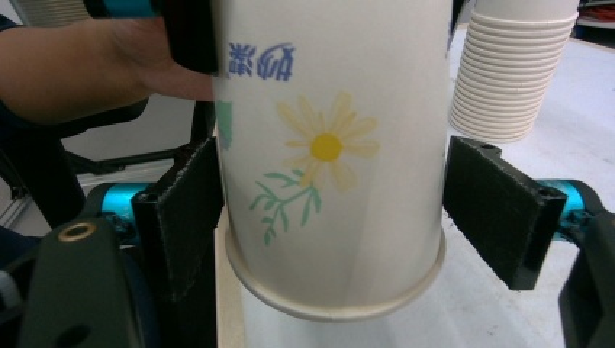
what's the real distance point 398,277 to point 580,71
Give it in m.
0.441
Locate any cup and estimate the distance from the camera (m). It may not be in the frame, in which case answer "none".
329,154, 0.076 m
